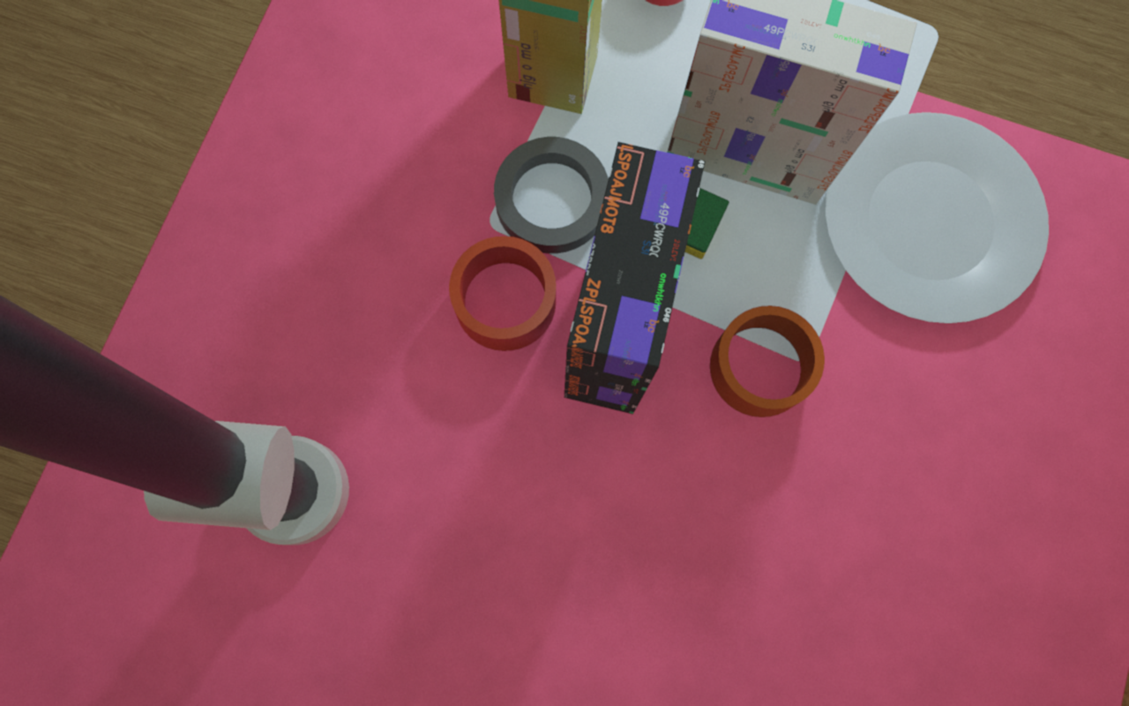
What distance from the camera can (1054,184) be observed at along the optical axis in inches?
34.62

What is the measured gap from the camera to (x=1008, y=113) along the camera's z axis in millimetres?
1803

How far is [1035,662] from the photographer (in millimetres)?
781

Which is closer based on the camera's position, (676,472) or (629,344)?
(629,344)

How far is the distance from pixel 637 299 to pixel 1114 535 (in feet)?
1.695

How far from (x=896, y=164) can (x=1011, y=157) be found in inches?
4.25

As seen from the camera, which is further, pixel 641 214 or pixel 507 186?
pixel 507 186

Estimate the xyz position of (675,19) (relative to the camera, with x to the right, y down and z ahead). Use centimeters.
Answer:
(11.3, -33.8, 91.4)

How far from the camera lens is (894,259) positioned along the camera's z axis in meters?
0.855

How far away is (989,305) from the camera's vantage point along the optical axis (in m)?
0.834

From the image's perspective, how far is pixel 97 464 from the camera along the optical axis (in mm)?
432

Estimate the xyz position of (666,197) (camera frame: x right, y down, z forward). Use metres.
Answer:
(0.073, -0.112, 0.645)

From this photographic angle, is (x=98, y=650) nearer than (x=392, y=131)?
Yes

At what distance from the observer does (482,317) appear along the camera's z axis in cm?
84.4

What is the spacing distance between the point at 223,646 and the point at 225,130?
485mm

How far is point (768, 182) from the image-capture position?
85.6 centimetres

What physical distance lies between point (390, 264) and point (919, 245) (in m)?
0.505

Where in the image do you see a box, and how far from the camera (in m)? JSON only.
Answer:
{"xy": [788, 90], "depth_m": 0.701}
